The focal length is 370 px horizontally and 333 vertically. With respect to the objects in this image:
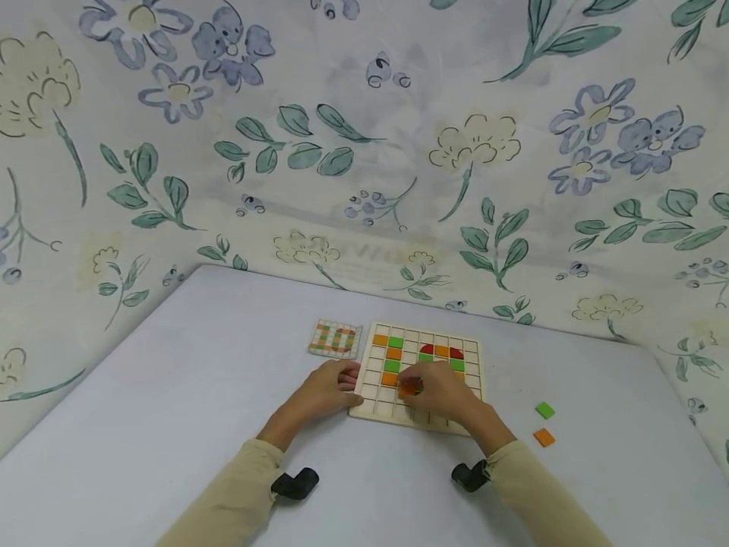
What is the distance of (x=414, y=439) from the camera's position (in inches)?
21.07

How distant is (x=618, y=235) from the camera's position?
0.59m

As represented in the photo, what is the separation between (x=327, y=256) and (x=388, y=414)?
342mm

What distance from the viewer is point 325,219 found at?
677mm

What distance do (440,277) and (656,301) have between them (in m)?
0.42

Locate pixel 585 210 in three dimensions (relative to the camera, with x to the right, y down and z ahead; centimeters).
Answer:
(36.6, -11.6, 57.2)

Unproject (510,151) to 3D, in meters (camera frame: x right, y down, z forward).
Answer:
(0.218, -0.203, 0.528)

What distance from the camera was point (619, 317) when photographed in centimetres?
70.0

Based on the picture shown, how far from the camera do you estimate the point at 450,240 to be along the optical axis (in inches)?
25.71

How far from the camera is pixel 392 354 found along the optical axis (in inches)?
26.07

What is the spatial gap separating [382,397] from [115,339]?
1.385 feet

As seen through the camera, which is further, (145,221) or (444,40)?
(145,221)

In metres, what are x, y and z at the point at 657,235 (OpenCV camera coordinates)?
(0.487, -0.070, 0.560)

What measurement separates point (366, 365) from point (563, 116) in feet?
1.71

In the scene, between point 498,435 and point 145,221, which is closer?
point 498,435

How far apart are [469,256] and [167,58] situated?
548 mm

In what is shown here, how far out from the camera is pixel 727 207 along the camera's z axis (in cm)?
49.0

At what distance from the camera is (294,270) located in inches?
30.81

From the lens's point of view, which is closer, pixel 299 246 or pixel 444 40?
pixel 444 40

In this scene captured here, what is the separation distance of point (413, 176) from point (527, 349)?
440mm

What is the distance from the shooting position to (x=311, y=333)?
685mm
